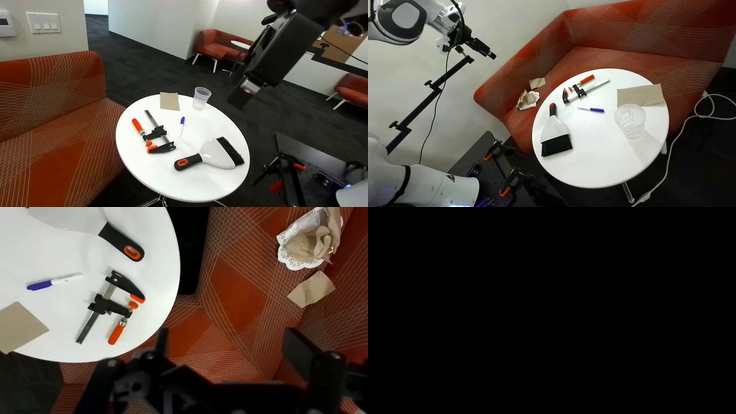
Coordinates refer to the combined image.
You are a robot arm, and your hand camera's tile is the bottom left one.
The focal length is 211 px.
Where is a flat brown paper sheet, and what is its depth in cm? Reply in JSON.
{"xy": [21, 327], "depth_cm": 57.4}
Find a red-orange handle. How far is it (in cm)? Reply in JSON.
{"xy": [117, 334], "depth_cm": 60.9}
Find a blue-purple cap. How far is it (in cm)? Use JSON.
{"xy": [41, 286], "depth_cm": 51.4}
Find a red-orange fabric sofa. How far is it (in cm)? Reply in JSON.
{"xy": [259, 308], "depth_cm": 99.0}
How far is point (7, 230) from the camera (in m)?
0.446
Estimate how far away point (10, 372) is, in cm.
162.3
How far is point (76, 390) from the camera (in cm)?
109.2
